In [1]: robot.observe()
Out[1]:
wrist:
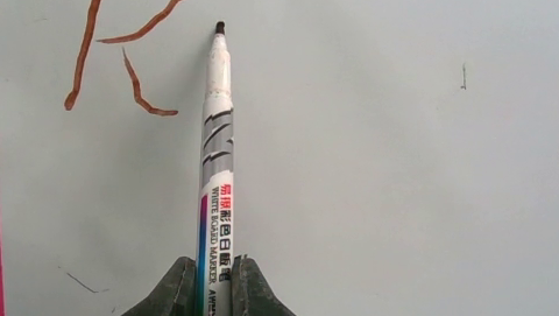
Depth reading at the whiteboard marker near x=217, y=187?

141 millimeters

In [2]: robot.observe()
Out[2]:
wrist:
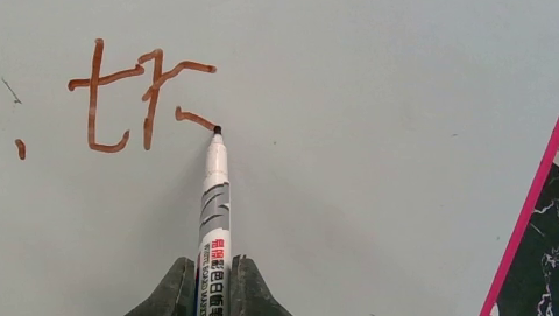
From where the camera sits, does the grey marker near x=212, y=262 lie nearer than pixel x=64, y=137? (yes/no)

yes

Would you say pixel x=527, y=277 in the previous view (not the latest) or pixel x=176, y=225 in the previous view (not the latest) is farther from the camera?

pixel x=527, y=277 in the previous view (not the latest)

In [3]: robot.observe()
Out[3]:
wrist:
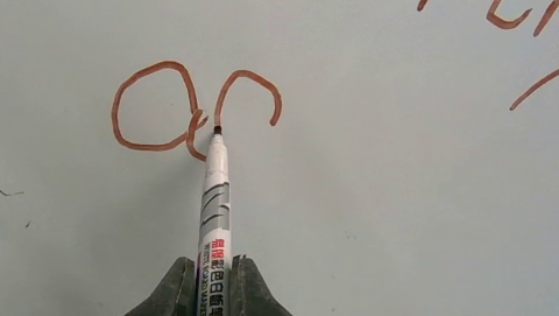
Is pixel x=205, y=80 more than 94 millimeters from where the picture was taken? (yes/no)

yes

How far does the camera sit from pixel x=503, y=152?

227 millimeters

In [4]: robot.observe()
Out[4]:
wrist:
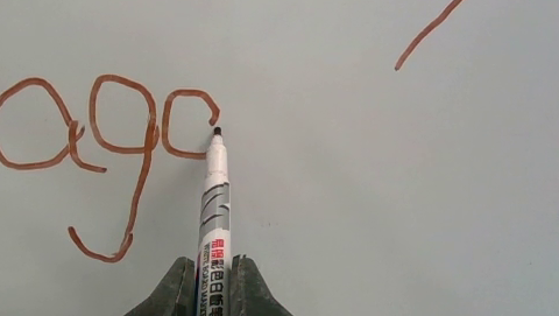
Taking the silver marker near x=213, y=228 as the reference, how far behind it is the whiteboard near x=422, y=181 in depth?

79 millimeters

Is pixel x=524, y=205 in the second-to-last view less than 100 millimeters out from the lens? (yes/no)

no

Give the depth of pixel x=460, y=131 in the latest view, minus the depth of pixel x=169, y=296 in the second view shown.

119 millimeters

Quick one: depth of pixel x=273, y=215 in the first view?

235 millimeters

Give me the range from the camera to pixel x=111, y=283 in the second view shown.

221 millimeters

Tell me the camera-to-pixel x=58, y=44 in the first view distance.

180 millimeters

